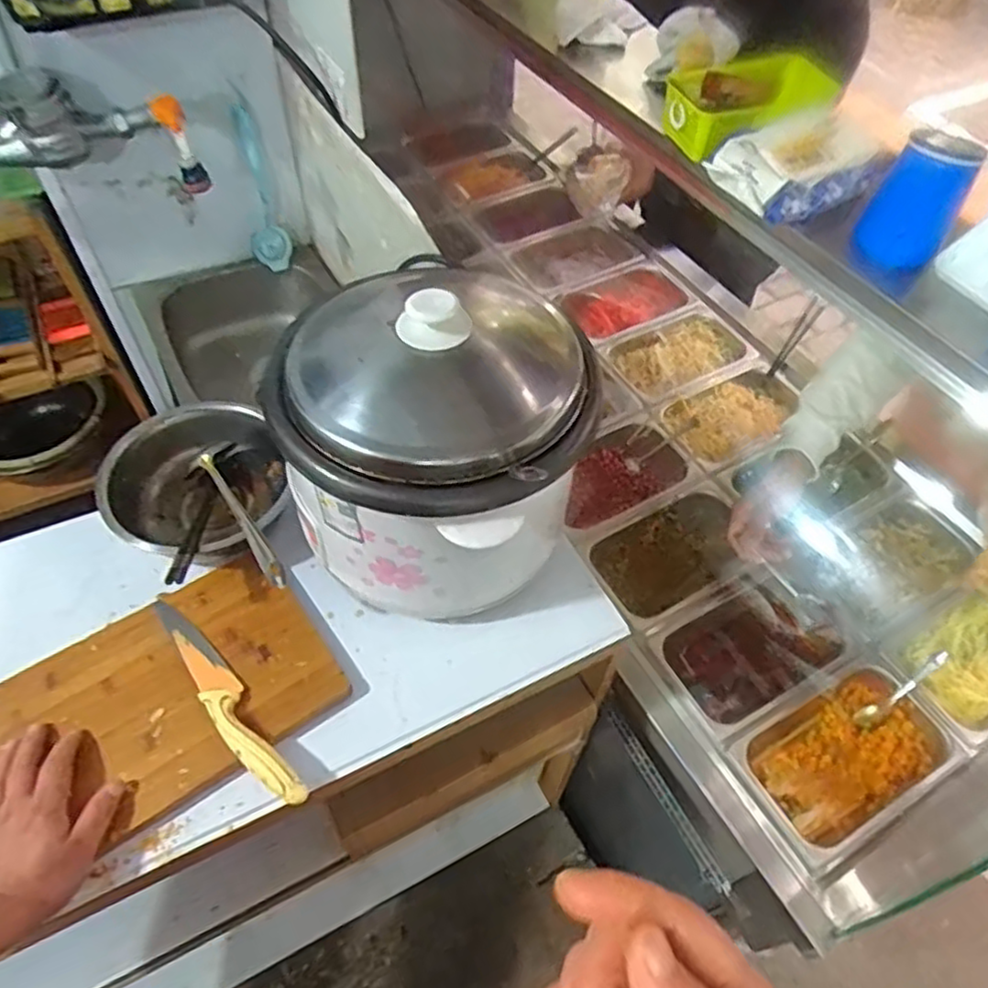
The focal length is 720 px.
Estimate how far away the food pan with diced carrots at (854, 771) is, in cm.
91.6
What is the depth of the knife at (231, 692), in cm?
67.1
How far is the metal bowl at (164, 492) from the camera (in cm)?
79.9
